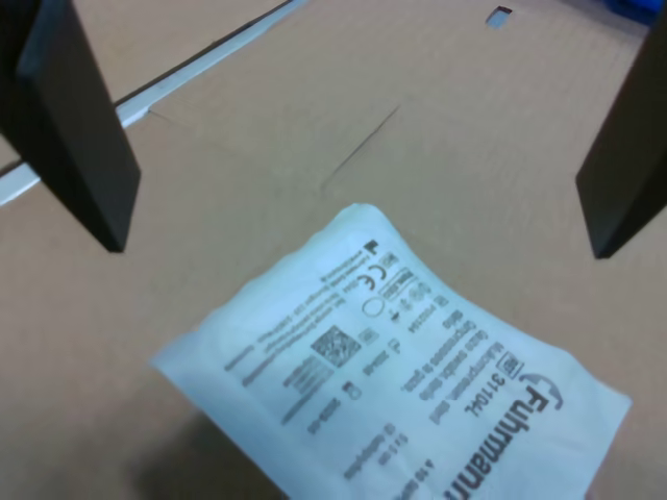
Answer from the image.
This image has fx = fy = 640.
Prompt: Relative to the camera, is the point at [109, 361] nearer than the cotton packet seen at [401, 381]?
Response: Nope

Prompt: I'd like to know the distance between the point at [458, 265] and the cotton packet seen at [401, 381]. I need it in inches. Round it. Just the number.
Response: 3

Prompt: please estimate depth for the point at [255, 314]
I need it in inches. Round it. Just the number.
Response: 6

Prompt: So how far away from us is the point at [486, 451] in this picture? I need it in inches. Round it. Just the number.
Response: 5

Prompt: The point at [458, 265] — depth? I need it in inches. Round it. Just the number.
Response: 8

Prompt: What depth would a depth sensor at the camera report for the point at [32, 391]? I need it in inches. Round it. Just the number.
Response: 6

